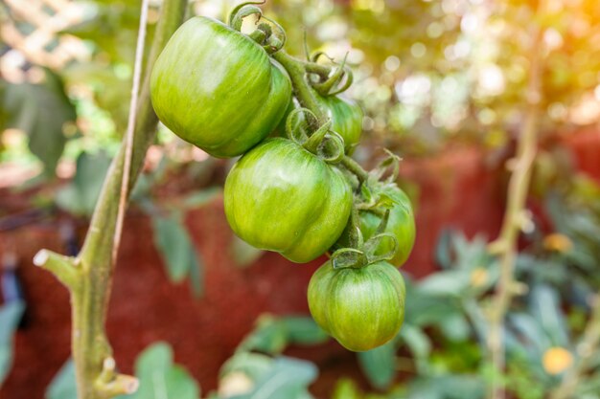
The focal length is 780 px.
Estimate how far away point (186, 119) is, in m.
0.345
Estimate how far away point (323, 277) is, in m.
0.382
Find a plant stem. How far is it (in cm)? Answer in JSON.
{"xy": [311, 101], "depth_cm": 36.5}
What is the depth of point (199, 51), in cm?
34.1
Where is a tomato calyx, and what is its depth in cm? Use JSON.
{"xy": [364, 248], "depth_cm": 37.1}
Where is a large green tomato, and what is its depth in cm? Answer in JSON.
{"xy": [218, 88], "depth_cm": 34.3}
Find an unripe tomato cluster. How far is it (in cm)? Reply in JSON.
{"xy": [291, 167], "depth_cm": 35.1}
